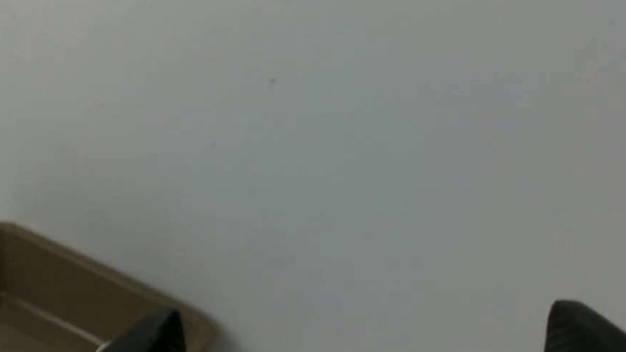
Is the spot at pixel <622, 148> farther from the camera than the spot at pixel <320, 173>, or is it the other way around? Return JSON.
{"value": "spot at pixel <320, 173>"}
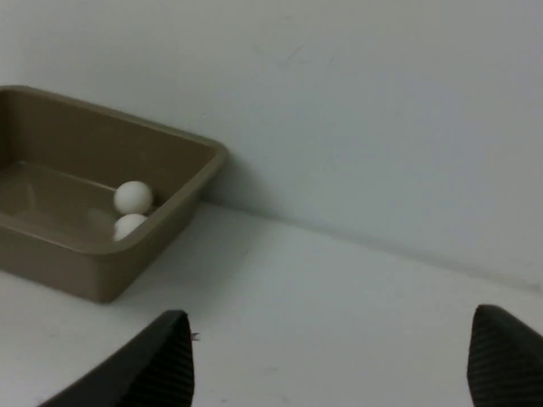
Is the spot at pixel <202, 376> farther from the camera than the spot at pixel <117, 235>, or is it the other way around? Return JSON.
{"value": "spot at pixel <117, 235>"}
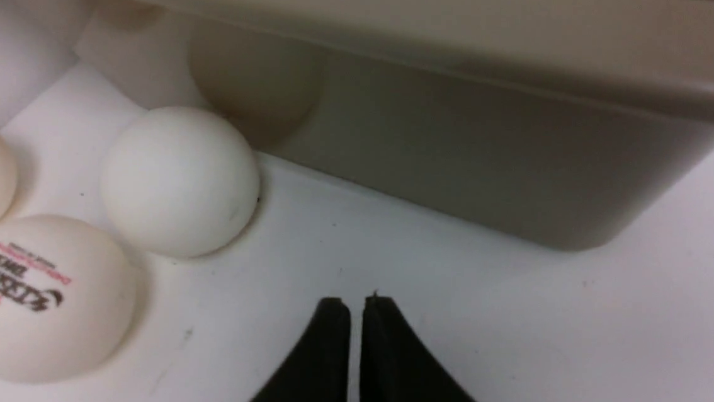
Is the spot at pixel <589, 222> farther from the camera than the spot at pixel <472, 278>, or is it the other way around? Return JSON.
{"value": "spot at pixel <472, 278>"}
